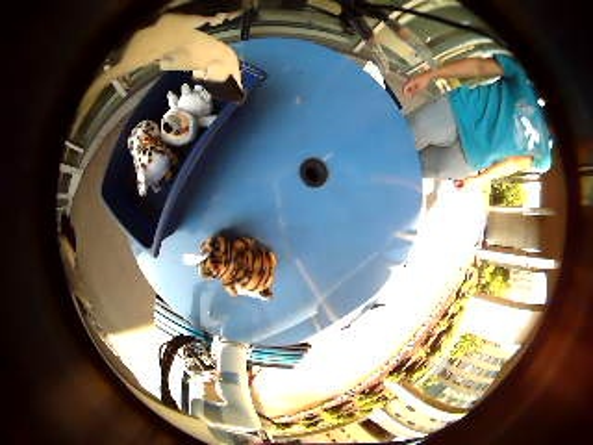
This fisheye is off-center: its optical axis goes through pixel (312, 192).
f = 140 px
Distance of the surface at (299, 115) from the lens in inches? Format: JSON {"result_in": 12.6}
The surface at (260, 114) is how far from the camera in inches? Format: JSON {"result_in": 11.2}
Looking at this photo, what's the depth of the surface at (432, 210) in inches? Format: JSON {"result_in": 79.0}
